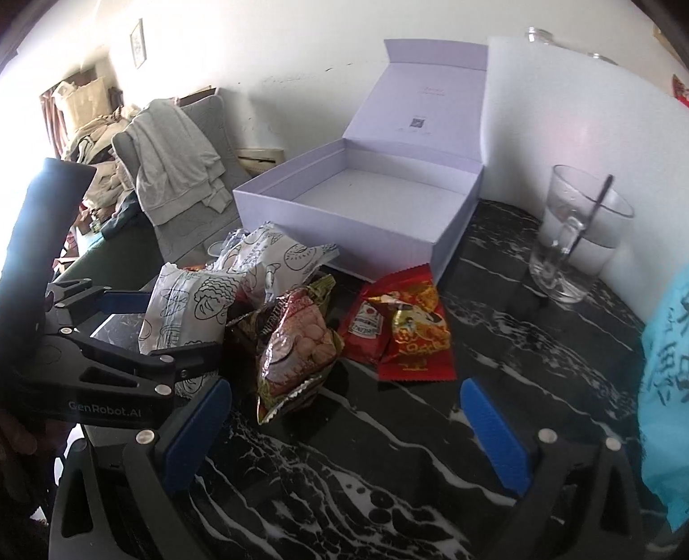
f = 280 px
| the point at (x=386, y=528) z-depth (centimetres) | 10.2 |
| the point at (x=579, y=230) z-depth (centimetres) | 14.4 |
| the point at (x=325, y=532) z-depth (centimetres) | 10.2 |
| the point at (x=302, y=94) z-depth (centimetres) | 70.1 |
